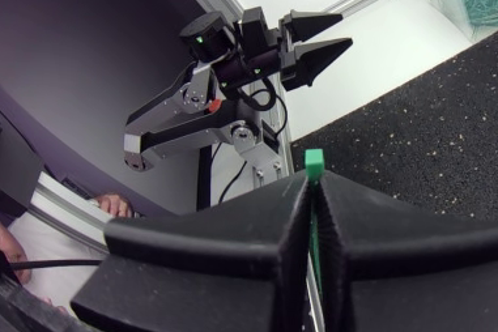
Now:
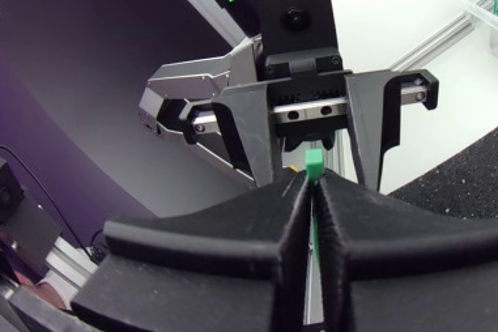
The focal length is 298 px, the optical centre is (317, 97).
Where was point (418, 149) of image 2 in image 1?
[355, 82]
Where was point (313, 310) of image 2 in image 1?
hidden
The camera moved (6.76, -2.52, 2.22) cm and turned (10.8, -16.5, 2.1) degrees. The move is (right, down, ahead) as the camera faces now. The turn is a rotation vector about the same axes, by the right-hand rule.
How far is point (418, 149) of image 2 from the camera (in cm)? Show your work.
Same point in image 1: (355, 82)
Lens distortion: too large to triangulate
Depth ≈ 55.3 cm
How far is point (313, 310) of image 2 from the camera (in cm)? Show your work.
Same point in image 1: hidden, so can't triangulate
Depth ≈ 38.2 cm
